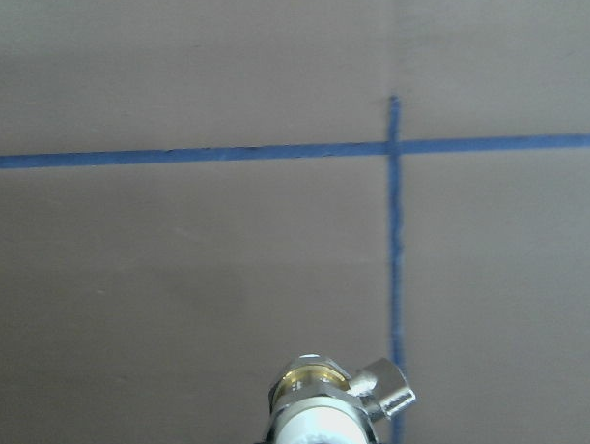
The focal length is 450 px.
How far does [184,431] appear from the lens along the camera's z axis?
1.032 feet

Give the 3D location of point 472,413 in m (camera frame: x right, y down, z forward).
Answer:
(0.126, 0.135, 0.316)

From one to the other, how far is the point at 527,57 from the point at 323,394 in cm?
29.5

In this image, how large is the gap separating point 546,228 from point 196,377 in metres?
0.27

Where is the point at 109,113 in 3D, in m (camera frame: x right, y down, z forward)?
(-0.137, -0.080, 0.332)

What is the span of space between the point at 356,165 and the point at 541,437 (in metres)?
0.23

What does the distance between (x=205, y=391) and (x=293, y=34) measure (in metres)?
0.27

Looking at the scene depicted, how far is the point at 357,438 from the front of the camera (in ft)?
0.51

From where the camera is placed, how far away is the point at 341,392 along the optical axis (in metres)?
0.17

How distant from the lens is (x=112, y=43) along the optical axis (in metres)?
0.34

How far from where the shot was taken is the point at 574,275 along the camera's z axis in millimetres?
323

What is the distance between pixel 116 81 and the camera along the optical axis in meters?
0.33

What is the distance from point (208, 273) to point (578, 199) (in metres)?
0.27

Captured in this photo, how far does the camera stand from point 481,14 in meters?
0.34

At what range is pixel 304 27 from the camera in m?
0.34

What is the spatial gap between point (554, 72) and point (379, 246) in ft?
0.60

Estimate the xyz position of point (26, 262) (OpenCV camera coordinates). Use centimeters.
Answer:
(-19.5, 2.9, 32.3)

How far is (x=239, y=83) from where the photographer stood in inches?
13.11
